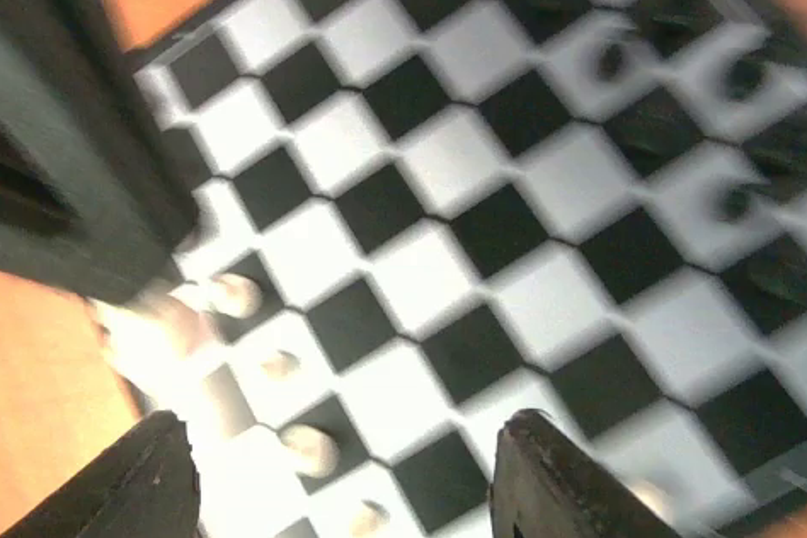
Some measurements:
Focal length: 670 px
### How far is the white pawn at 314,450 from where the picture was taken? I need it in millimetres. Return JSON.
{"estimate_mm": 237}

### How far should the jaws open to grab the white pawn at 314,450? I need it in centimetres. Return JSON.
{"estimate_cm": 1.6}

